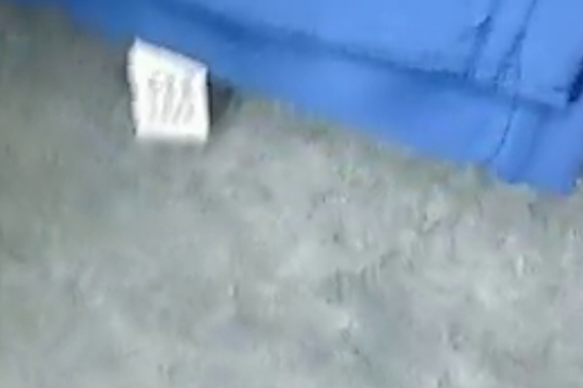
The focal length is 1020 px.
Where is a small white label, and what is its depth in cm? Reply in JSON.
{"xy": [168, 82], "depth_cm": 20.0}
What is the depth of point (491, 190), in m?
0.207
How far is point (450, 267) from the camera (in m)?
0.212
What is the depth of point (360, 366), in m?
0.218
